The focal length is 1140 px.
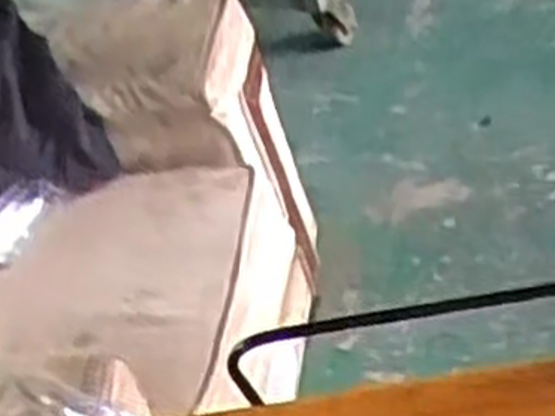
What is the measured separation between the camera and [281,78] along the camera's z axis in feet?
9.289

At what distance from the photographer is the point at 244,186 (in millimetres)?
1914

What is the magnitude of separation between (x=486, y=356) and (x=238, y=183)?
22.06 inches

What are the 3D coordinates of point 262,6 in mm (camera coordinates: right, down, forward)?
(-27, -463, 2728)

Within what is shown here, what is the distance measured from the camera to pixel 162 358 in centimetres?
170.5

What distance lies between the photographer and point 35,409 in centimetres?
128.7

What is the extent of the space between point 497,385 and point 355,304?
1.374 meters

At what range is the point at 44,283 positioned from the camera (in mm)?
1765

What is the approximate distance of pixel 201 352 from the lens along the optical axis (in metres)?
1.697

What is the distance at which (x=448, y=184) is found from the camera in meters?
2.455

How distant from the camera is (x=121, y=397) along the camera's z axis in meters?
1.388

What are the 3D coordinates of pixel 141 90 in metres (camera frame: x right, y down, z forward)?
(-0.196, -0.175, 1.810)

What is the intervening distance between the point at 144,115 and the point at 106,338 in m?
0.356

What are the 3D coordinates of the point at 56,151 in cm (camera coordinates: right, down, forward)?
(-32.5, -8.3, 185.4)

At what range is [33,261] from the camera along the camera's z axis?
176.8 centimetres
